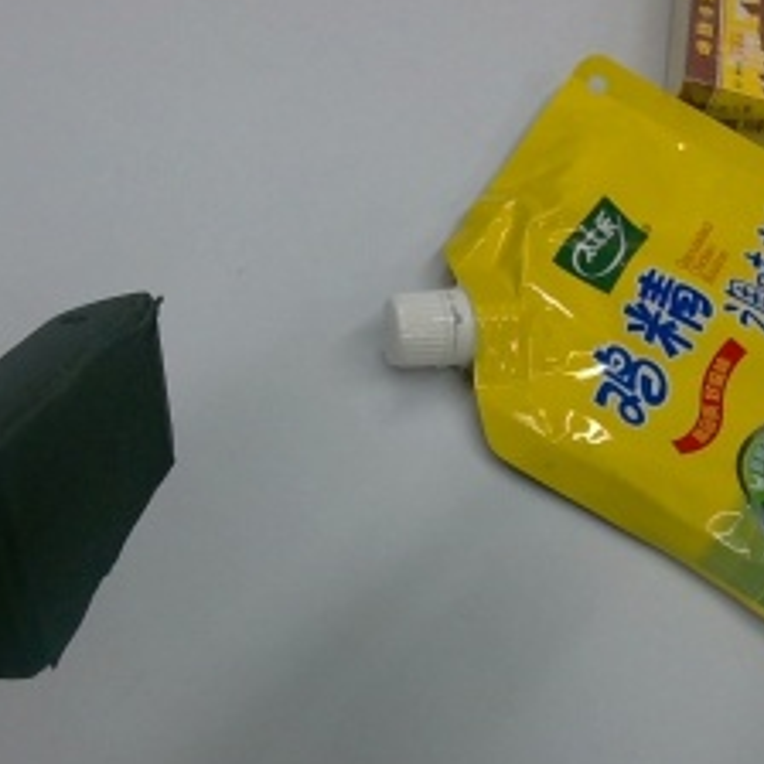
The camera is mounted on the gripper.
(1) Not the length, the width: how wide is the white cap @ <431, 329>?
A) 0.5 in
B) 0.9 in
C) 0.3 in
Solution: B
(2) distance from camera to the white cap @ <431, 329>?
A) 7.5 in
B) 3.5 in
Solution: A
